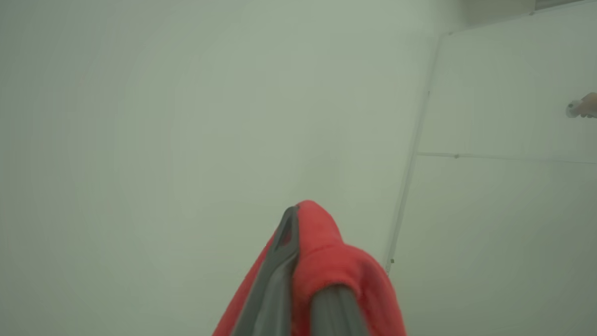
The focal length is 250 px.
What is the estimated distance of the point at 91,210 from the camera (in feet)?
1.257

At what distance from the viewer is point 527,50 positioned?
32.69 inches

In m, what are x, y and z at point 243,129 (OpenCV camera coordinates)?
(-0.114, -0.079, 0.512)

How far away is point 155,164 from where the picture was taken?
1.395ft

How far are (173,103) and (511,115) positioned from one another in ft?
3.281

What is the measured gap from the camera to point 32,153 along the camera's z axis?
340mm

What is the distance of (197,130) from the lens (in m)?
0.460

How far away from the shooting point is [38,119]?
34.0 centimetres

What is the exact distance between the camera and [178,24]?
1.400 feet

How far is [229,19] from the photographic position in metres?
0.473

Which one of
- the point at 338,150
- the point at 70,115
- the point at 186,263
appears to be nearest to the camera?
the point at 70,115

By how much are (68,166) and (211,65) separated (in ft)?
0.927

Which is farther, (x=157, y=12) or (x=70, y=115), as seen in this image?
(x=157, y=12)

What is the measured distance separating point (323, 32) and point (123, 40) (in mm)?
410

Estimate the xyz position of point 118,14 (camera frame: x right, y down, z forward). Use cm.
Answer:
(-27.0, -23.1, 37.7)

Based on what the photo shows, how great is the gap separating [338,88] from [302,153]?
0.650ft

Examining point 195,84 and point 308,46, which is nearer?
point 195,84

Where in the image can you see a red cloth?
(328, 260)
